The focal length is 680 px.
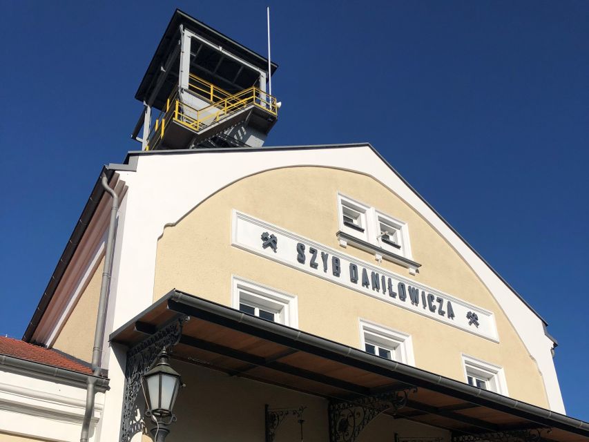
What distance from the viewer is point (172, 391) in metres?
6.89

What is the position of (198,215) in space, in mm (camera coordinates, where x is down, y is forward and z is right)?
(-92, 10570, -1497)

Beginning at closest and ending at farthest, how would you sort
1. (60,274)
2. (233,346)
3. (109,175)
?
(233,346) < (109,175) < (60,274)

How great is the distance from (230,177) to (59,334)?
4379 millimetres

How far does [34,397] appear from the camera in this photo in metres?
7.72

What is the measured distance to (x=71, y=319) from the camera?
1162 centimetres

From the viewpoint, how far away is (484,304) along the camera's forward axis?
572 inches

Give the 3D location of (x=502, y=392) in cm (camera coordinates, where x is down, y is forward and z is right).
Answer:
(334, 1318, 404)

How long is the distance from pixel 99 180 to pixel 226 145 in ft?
28.7

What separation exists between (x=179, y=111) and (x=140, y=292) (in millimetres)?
10364

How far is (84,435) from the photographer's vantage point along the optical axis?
776 cm

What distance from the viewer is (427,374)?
895 centimetres

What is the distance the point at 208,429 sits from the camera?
8797 millimetres

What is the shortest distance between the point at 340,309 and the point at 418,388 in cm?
252

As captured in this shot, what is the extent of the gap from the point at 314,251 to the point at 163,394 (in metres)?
5.42

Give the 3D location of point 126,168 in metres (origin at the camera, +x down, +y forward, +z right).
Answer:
(-0.78, 10.12, -2.51)

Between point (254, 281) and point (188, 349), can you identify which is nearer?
point (188, 349)

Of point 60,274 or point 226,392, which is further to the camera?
point 60,274

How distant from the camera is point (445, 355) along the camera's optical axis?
12.6 metres

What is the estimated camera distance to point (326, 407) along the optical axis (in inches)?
402

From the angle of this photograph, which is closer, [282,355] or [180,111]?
[282,355]

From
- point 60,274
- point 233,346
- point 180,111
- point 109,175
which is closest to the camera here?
point 233,346

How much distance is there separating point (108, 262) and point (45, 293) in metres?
4.37
